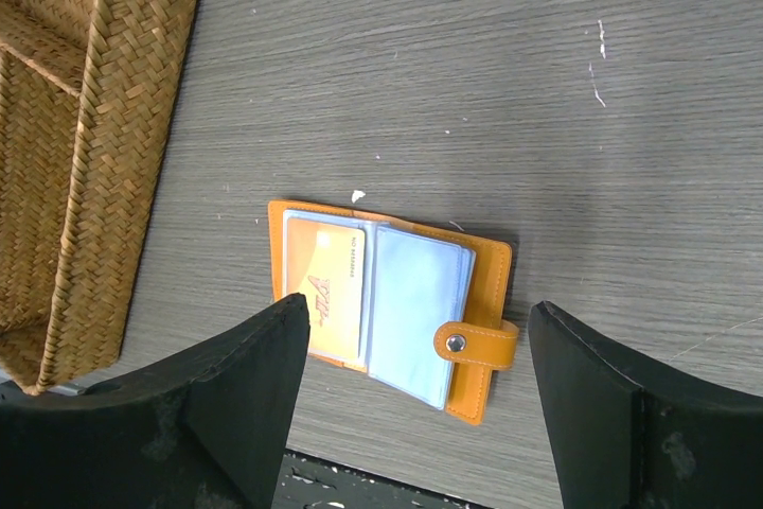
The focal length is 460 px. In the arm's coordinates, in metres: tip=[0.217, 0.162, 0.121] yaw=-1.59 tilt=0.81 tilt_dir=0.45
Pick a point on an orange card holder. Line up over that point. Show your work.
Orange card holder: pixel (476, 341)
Where the gripper would land: (500, 259)
Gap right in the image ~ -0.005 m
Gap up in the image ~ -0.038 m
Image right, in the arm's axes = (cos(yaw), sin(yaw)) = (cos(-1.59), sin(-1.59)) = (-0.019, -1.000)
Image up, in the arm's axes = (-sin(yaw), cos(yaw)) = (1.000, -0.019)
Move = gap right * image right + gap up * image up = -0.005 * (-0.019, -1.000) + (-0.038) * (1.000, -0.019) = (-0.038, 0.006) m
Goal = tip + move = (0.217, 0.162) + (-0.038, 0.006) = (0.179, 0.168) m
Distance to move = sqrt((-0.038)**2 + 0.006**2) = 0.038 m
Lined up before the move (within 0.02 m)? 0.038 >= 0.02, so no
